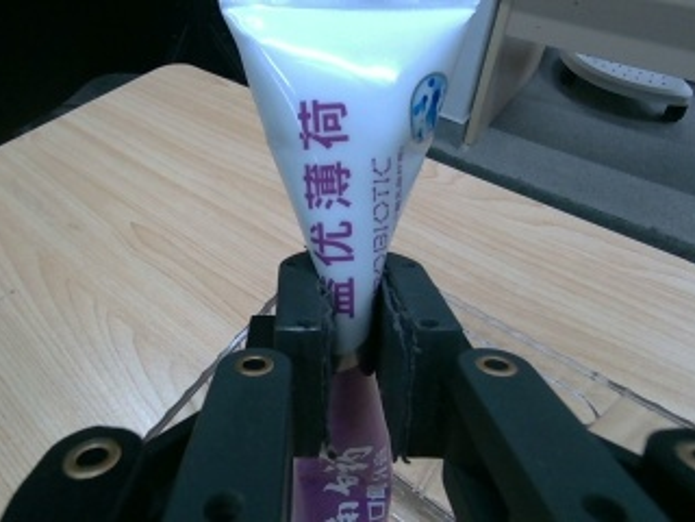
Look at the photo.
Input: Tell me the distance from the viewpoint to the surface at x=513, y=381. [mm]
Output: 70 mm
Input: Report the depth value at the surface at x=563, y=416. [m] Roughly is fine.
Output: 0.06 m
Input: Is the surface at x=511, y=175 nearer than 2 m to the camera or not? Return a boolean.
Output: true
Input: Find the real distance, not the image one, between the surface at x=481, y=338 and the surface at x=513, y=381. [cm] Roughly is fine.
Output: 19 cm
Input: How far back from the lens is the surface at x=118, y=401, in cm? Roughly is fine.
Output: 22 cm
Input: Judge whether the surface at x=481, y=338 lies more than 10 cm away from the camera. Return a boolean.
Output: true
